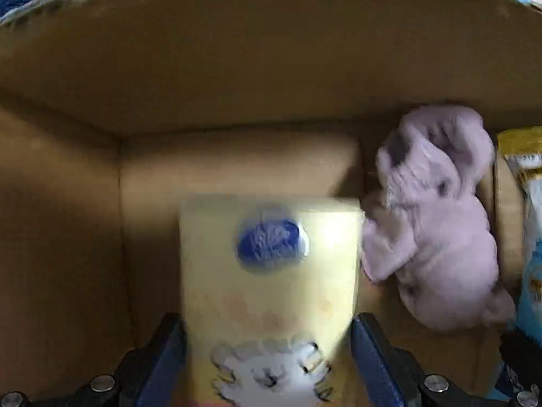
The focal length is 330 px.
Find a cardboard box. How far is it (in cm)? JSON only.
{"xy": [210, 69], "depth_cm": 8.0}
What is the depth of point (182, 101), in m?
0.103
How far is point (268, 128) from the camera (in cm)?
14.4
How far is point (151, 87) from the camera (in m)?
0.087
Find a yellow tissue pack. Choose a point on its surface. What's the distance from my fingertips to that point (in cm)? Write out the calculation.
Where the fingertips would meet: pixel (267, 317), depth ≈ 13.1 cm
Yellow tissue pack: pixel (269, 306), depth ≈ 10.1 cm
Forward = object depth − fingertip depth = 10.1 − 13.1 = -3.0 cm
Right of the fingertips ≈ 0.1 cm
Down from the fingertips ≈ -1.2 cm
Distance = √(forward² + right² + down²) = √((-3.0)² + 0.1² + (-1.2)²) = 3.2 cm
